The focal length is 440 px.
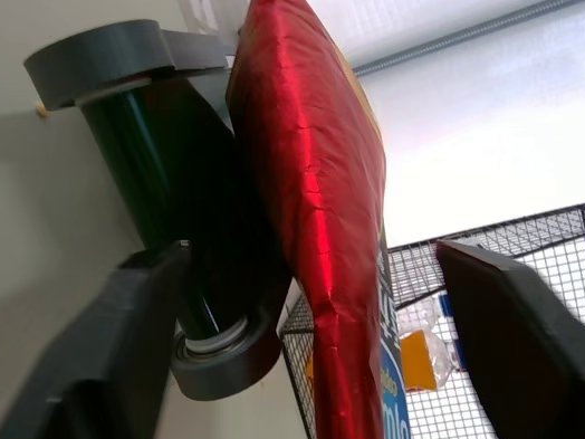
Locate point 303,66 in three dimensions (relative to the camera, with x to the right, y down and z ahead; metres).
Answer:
(0.003, -0.044, 0.127)

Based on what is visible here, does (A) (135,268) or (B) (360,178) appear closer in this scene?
(A) (135,268)

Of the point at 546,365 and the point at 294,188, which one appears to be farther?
the point at 294,188

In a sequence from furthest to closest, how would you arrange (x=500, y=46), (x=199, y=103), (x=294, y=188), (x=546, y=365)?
1. (x=500, y=46)
2. (x=199, y=103)
3. (x=294, y=188)
4. (x=546, y=365)

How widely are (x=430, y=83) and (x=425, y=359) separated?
0.603 metres

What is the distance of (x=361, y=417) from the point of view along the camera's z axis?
82 mm

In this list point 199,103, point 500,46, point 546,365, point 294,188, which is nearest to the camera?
point 546,365

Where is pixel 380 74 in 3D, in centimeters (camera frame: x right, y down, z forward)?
(16.5, -27.5, 84.6)

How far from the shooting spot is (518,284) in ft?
0.261

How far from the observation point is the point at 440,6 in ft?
2.562

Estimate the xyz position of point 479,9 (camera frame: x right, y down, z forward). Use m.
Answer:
(0.324, -0.365, 0.780)

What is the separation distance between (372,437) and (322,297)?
0.028 metres

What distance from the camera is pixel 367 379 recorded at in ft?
0.284

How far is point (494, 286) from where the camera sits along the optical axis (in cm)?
8.3

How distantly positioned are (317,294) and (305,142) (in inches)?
1.56

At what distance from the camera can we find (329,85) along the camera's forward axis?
0.133 meters

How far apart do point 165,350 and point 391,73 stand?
2.764 feet

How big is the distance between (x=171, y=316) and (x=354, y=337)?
39 millimetres

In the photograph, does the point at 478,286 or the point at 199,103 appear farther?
the point at 199,103

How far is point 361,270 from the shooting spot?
3.98 inches

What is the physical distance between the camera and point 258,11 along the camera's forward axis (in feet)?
0.452

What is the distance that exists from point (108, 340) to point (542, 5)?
0.938 m

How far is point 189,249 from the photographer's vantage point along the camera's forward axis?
11.0cm
